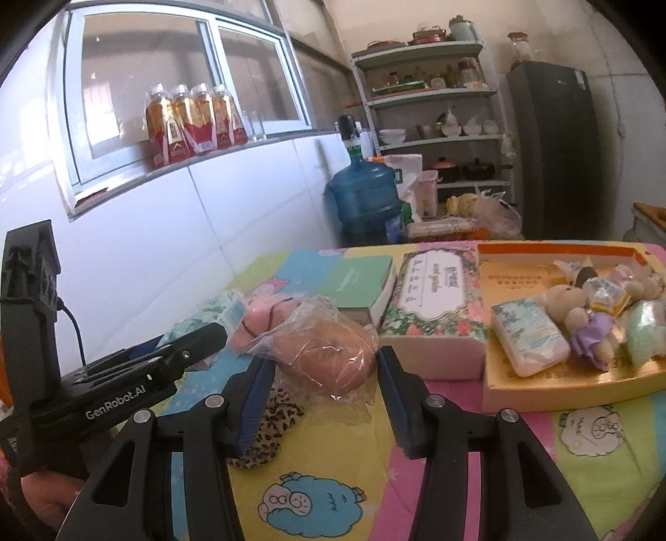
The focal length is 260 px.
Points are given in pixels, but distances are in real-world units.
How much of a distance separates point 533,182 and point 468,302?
1.916 m

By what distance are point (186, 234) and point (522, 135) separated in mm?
2166

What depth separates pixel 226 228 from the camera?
516mm

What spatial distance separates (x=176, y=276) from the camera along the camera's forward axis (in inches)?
15.90

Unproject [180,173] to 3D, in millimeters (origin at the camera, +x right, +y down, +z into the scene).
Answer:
(-282, -214, 401)

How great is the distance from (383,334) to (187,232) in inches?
16.18

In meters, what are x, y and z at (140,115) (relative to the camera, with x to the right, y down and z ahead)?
(-0.418, -0.377, 0.360)

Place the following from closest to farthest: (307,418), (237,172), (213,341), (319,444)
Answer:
(213,341) < (319,444) < (307,418) < (237,172)

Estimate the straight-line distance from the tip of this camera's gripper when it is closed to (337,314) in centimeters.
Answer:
2.2

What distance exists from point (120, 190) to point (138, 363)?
358mm

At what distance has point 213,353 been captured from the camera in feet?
0.494

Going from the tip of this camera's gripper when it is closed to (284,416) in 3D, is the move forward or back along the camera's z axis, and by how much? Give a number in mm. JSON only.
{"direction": "forward", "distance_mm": 57}

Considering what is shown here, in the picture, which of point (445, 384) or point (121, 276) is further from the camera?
point (121, 276)

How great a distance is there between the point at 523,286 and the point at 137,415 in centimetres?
35.1

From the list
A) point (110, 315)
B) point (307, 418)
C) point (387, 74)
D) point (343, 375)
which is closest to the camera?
point (343, 375)

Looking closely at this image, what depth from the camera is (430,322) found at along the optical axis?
0.175 m

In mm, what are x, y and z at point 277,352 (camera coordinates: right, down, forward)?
(-22, 30, 111)

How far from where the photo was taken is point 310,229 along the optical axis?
2.740 ft

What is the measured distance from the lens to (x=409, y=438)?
6.2 centimetres

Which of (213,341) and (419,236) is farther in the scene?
(419,236)

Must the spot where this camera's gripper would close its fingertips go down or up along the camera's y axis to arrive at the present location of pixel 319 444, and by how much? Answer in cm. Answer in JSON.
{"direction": "down", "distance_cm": 8.8}

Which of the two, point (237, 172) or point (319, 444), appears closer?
point (319, 444)

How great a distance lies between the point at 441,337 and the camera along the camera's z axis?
0.534 ft

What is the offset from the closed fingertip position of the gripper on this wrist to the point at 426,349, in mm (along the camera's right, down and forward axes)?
(70, 11, 44)

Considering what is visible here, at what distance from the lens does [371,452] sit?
0.513 feet

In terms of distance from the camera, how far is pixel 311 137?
866 millimetres

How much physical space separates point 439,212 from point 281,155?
3.330 ft
